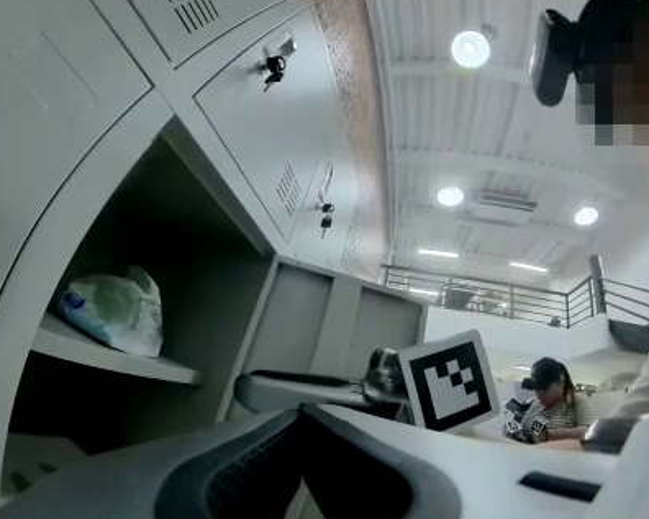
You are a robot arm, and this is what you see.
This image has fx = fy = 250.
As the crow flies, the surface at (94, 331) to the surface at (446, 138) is 489.6 centimeters.
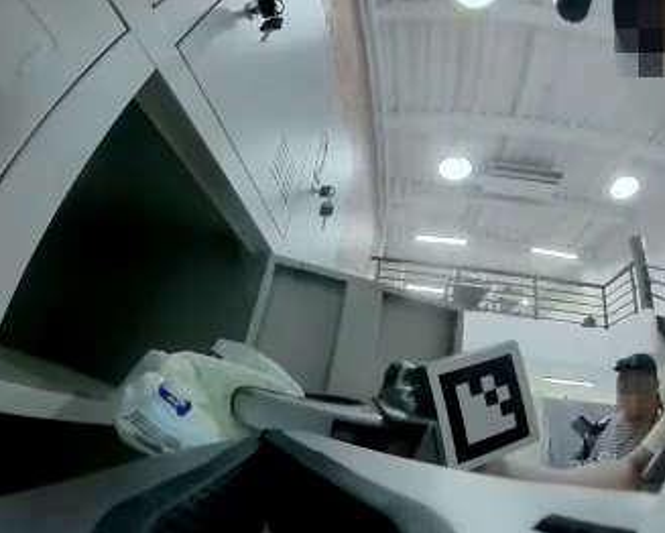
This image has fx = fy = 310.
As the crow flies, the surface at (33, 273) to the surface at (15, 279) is 43.2 centimeters.
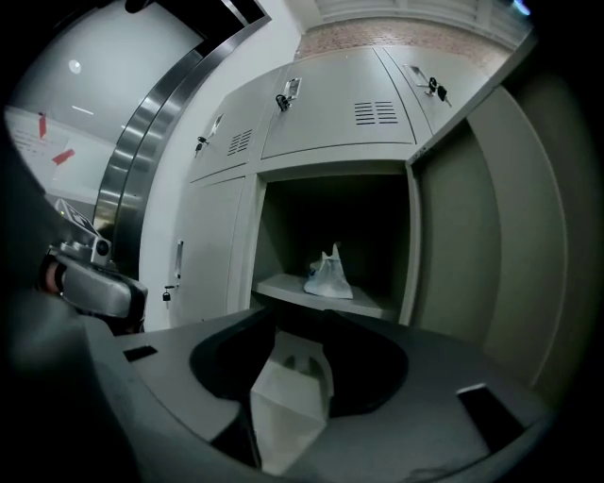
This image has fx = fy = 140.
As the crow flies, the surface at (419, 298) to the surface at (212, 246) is 35.3 centimeters.
